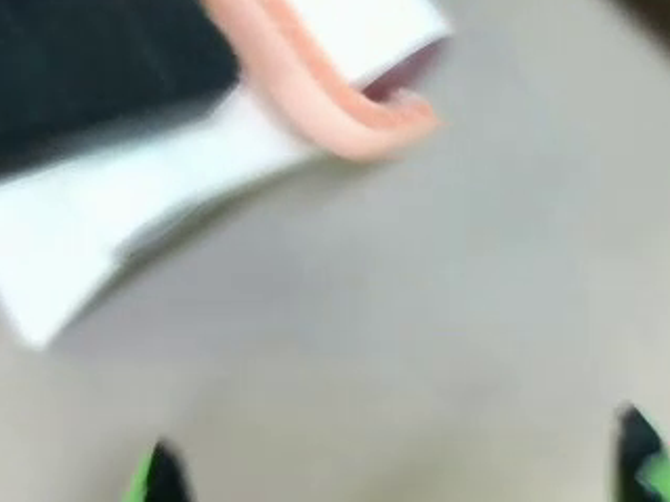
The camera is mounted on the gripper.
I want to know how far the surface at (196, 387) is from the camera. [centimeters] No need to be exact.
It's roughly 24 centimeters from the lens.

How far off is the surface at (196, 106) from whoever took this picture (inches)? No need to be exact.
6 inches.

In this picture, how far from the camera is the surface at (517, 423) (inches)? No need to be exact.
I'd estimate 10 inches.

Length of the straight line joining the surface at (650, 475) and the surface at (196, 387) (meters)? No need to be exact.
Roughly 0.16 meters.

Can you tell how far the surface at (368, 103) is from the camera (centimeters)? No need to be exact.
19 centimeters, roughly.

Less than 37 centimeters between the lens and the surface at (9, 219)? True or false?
True.

